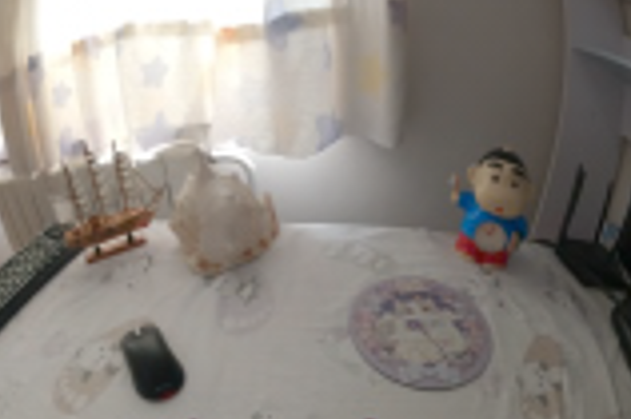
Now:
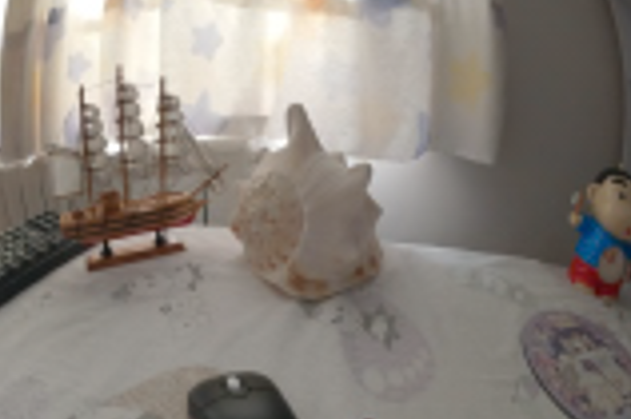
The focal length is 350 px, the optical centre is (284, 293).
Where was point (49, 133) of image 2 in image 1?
[48, 153]
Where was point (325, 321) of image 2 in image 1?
[213, 289]
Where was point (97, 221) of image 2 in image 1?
[89, 234]
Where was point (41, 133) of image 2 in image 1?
[42, 154]
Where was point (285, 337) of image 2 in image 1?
[189, 299]
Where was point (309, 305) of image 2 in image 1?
[208, 278]
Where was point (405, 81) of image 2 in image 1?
[301, 94]
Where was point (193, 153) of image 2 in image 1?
[142, 183]
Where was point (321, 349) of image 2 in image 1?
[206, 306]
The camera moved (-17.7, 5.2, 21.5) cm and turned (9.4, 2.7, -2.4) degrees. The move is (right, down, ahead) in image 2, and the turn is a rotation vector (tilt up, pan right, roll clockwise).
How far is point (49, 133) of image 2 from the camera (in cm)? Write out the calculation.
In image 1: (48, 153)
Lens distortion: too large to triangulate
Depth by eye ≈ 57.5 cm
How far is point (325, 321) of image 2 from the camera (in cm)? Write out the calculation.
In image 1: (213, 289)
Lens distortion: small
Corrected for the turn = (213, 289) rotated by (-9.4, -2.7, 2.4) degrees = (194, 344)
Disparity in x = 194 − 325 = -131 px
Pixels from centre = 194 − 284 = -90 px
Depth = (focal length × move right − pixels from centre × move ahead) ÷ disparity = (350 × (-17.7) − (-90) × 21.5) ÷ (-131) = (-6195 − (-1935)) ÷ (-131) = -4260 ÷ (-131) = 32.5 cm
